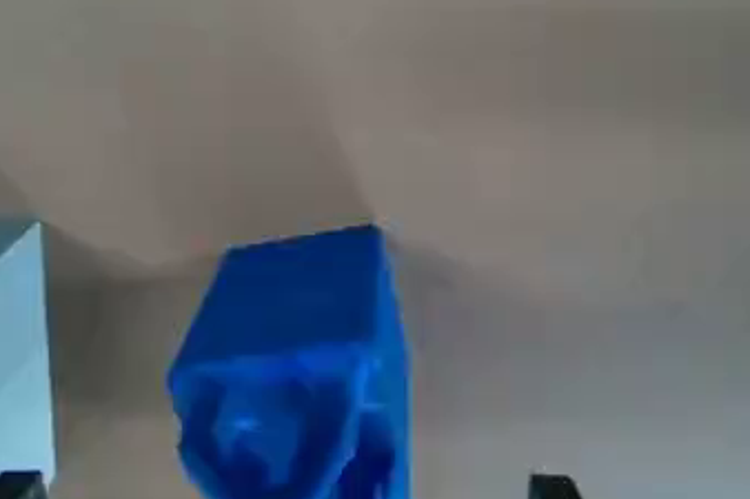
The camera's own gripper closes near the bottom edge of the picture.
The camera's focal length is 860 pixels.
<question>how far do the fingers have to go forward to get to the irregular blue toy @ column 291, row 367
Give it in cm. Tell me briefly.</question>
<answer>It's 2.7 centimeters.</answer>
<question>Tell me the up/down offset of the irregular blue toy @ column 291, row 367 relative to the end effector's line of sight in the wrist image. Give it in cm. Tell me briefly.</question>
<answer>Offset is 1.5 centimeters up.</answer>
